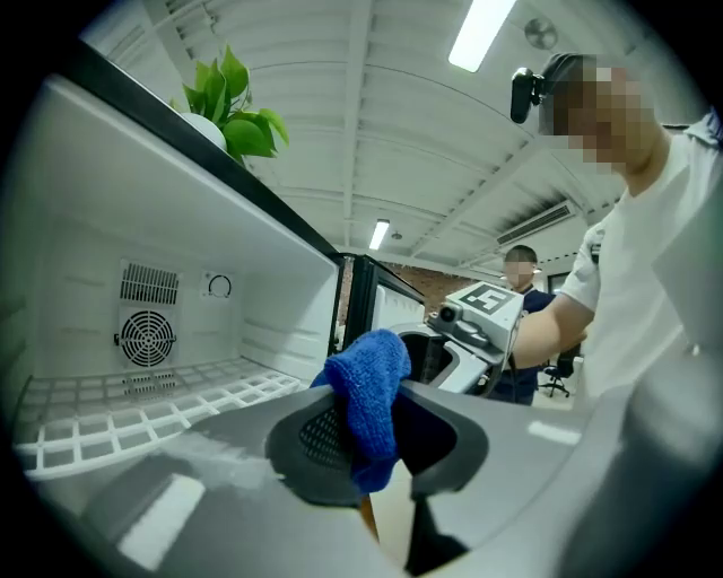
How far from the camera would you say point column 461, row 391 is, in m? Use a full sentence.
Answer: The camera sees point column 461, row 391 at a depth of 0.11 m.
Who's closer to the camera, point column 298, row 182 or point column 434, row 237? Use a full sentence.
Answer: Measured from the camera, the closer of point column 298, row 182 and point column 434, row 237 is point column 298, row 182.
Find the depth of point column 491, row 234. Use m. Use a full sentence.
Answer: In camera coordinates, point column 491, row 234 has a depth of 2.76 m.
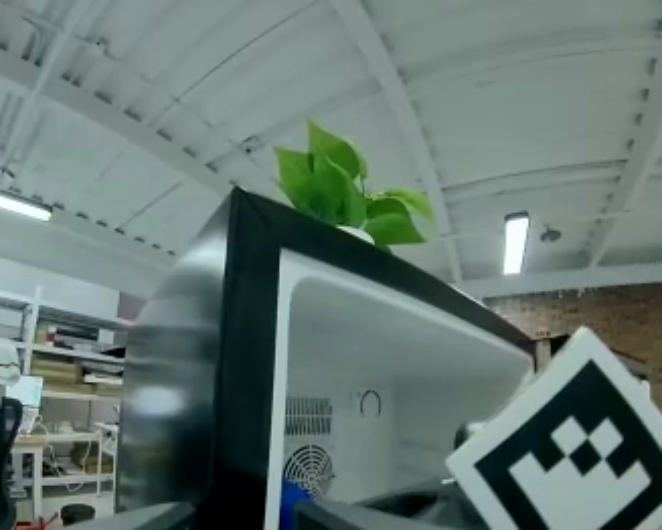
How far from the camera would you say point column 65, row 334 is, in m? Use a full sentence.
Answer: The camera sees point column 65, row 334 at a depth of 2.31 m.
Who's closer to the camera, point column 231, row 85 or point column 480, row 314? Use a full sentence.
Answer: Measured from the camera, the closer of point column 231, row 85 and point column 480, row 314 is point column 480, row 314.
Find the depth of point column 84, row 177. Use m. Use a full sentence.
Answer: In camera coordinates, point column 84, row 177 has a depth of 2.21 m.
